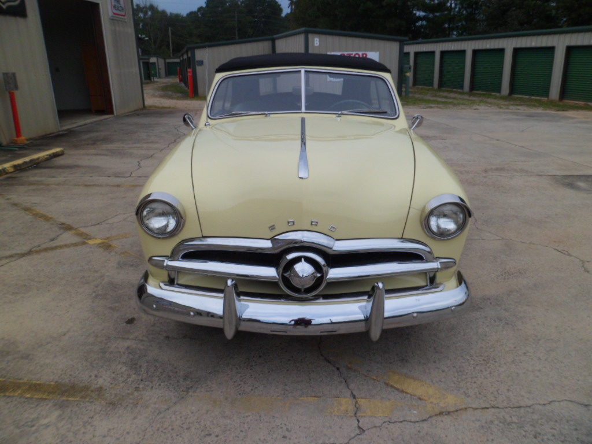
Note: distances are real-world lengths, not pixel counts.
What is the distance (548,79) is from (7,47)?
19492 millimetres

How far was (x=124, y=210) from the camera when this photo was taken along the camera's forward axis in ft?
17.8

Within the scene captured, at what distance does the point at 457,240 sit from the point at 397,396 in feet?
2.87

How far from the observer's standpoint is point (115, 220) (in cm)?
506

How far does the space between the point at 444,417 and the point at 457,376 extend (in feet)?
1.18

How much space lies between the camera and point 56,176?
7027mm

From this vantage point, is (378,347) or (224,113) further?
(224,113)

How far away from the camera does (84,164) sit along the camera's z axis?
782cm

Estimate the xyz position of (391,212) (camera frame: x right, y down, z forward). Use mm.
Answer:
(488, -49, 2406)

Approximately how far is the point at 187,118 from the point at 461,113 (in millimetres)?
13528

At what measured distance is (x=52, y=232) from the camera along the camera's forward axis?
185 inches

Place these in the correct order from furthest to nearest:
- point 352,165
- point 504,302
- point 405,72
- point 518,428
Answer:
point 405,72 > point 504,302 > point 352,165 > point 518,428

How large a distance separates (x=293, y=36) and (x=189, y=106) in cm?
605

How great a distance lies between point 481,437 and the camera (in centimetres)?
217

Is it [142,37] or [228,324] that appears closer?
[228,324]

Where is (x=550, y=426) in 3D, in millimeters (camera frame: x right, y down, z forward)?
(1197, 961, 2217)

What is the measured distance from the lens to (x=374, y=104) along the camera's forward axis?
3.96 m

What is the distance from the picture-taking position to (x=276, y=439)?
7.10 ft

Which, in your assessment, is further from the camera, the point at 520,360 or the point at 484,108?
the point at 484,108

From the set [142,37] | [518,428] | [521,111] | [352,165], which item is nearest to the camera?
[518,428]

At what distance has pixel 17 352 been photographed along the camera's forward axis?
2.76m

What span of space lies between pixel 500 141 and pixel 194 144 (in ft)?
28.6

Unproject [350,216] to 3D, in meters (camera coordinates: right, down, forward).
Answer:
(0.27, -0.03, 2.37)
